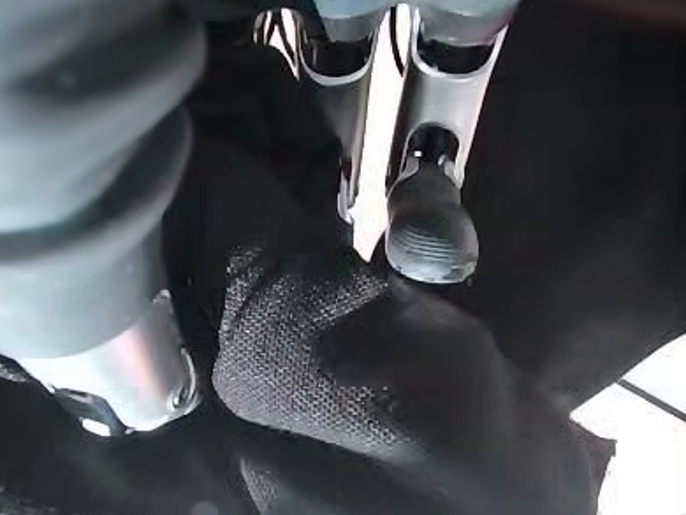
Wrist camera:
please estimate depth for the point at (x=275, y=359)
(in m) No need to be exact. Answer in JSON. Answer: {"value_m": 0.07}
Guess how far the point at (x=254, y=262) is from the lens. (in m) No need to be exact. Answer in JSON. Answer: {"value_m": 0.07}
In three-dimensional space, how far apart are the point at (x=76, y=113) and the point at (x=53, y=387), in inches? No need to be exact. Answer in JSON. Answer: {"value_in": 2}
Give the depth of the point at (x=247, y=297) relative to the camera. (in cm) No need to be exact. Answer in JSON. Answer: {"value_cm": 7}
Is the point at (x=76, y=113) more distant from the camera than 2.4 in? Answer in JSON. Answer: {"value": false}
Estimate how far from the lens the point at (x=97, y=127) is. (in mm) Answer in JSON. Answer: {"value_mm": 43}
